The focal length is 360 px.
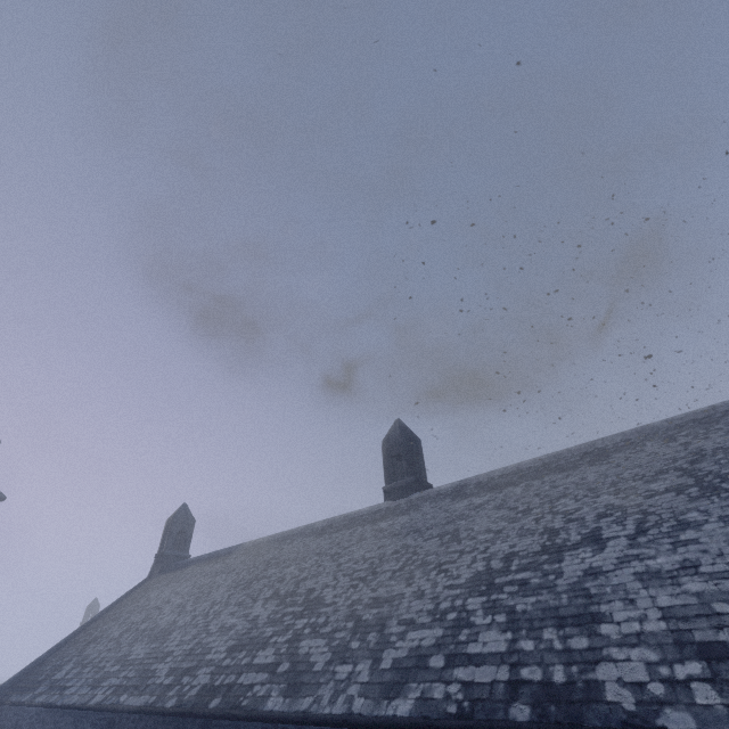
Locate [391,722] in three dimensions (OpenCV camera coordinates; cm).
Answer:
(48, 639, 650)

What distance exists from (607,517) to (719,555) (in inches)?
94.9

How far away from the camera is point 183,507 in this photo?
2723 centimetres

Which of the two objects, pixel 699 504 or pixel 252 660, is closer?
pixel 699 504

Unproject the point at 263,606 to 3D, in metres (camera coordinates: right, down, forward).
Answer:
(-3.57, 8.58, 12.92)

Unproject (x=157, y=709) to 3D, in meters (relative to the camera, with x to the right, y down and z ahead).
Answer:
(-5.81, 9.68, 10.24)

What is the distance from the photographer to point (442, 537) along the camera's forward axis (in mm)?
11797

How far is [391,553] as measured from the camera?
12422 mm

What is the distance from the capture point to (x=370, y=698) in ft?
23.4

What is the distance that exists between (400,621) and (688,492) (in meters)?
7.29

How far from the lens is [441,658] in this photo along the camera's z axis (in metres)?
7.22

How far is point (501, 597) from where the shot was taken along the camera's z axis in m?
7.98

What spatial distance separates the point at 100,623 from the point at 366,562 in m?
18.1

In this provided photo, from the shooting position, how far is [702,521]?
727cm

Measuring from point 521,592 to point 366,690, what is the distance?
3.77 m

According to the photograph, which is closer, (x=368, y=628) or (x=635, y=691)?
(x=635, y=691)

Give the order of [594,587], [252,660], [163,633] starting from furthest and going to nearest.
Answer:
[163,633] > [252,660] > [594,587]

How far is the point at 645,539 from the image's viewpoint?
24.8 ft

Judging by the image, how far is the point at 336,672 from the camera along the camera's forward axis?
825cm

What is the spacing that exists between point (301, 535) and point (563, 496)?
41.8 ft

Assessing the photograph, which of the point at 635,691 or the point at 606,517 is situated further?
the point at 606,517

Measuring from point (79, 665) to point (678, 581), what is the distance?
74.0 feet

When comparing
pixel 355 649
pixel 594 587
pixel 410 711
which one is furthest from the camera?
pixel 355 649
